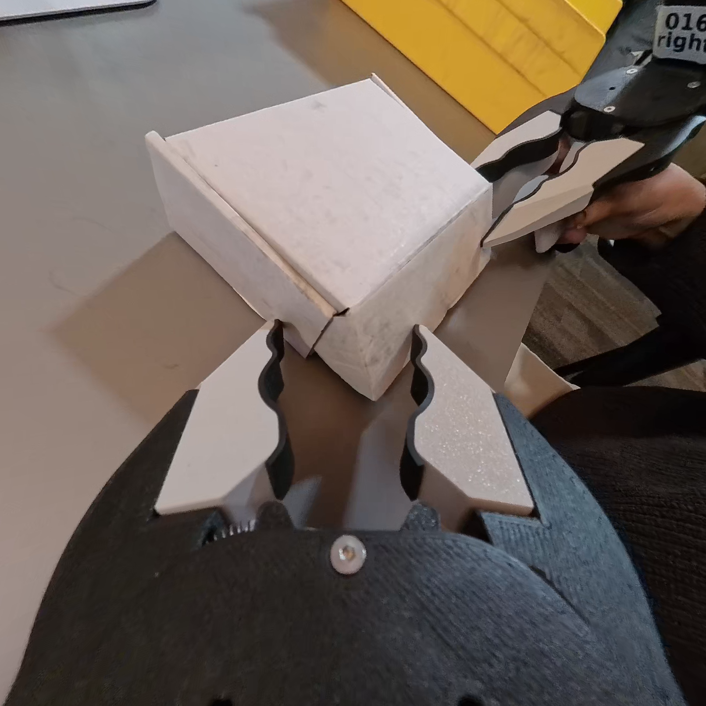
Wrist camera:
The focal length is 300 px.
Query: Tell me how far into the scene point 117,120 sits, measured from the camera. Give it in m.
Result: 0.178 m
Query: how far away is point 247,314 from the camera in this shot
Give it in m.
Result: 0.163 m
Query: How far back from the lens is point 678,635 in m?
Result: 0.145 m
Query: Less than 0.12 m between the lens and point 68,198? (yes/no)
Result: No
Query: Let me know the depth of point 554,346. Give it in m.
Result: 1.401 m
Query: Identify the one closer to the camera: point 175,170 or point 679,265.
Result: Point 175,170
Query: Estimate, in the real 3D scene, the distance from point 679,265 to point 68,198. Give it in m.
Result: 0.481 m
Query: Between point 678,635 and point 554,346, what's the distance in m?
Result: 1.496 m
